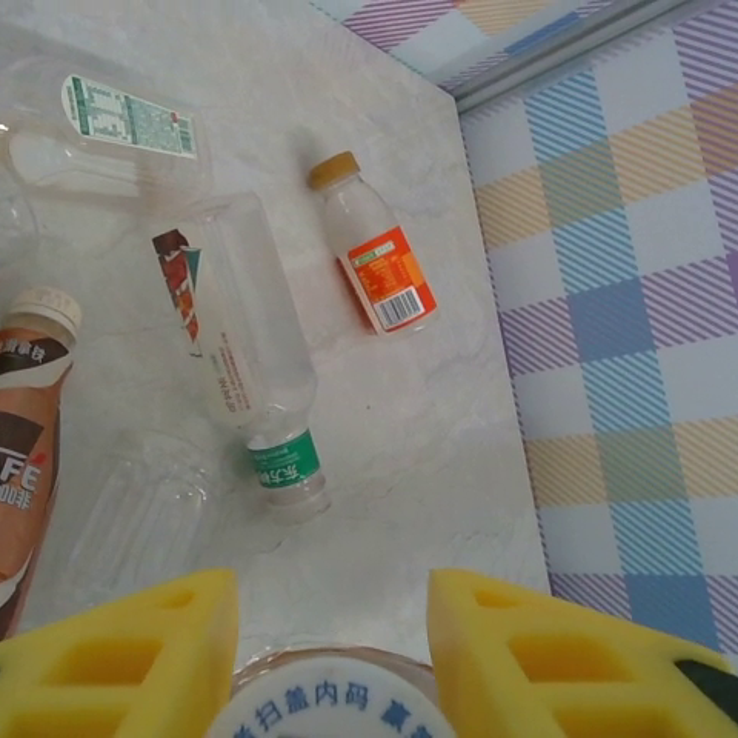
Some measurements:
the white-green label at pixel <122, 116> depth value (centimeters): 30
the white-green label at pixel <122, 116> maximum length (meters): 0.07
